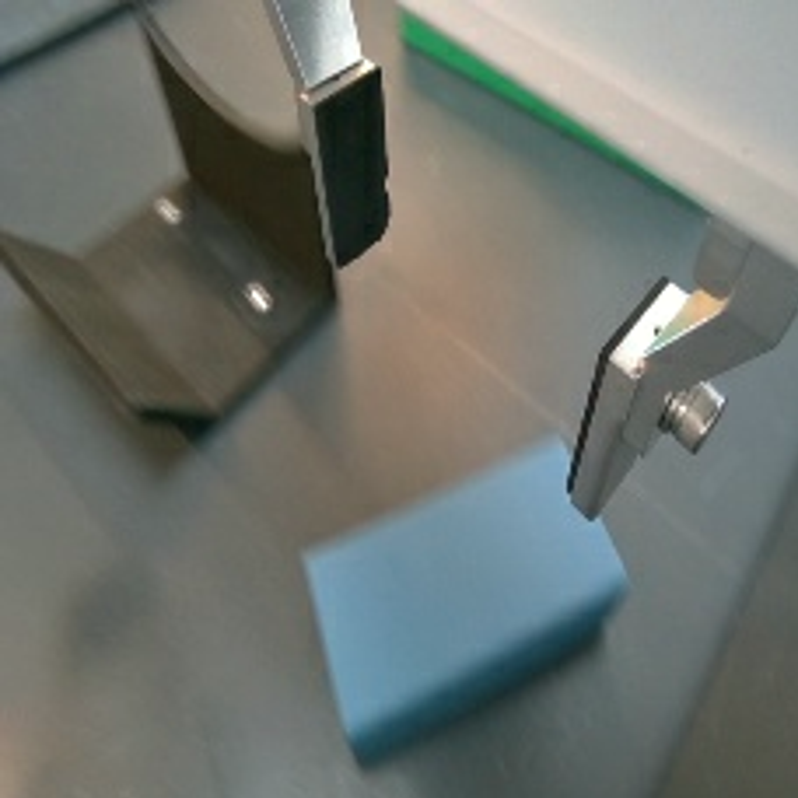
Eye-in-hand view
I want to know how far the small rectangular block is from the camera. Use centimeters. Digits only.
=> 17.9
